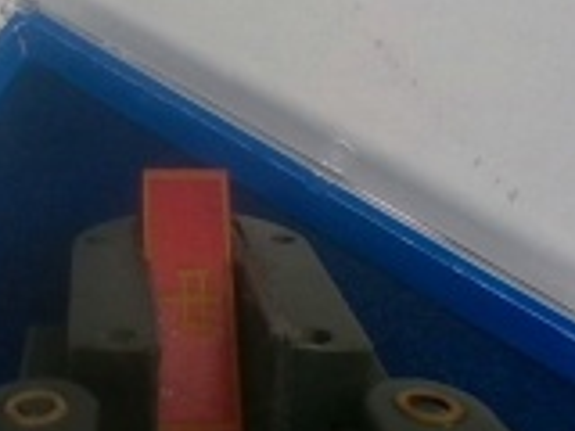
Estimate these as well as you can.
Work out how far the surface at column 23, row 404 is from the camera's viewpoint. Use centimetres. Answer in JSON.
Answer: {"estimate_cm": 6.8}
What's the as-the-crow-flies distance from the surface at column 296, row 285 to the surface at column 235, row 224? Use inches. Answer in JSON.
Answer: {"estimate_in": 0.8}
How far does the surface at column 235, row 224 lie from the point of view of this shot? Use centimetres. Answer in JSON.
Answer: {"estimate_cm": 10.7}
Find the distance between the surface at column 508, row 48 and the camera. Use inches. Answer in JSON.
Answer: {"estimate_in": 6.9}
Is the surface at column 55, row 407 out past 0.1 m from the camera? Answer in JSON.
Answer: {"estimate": false}
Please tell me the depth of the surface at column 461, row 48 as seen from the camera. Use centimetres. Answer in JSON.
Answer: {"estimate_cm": 17.4}
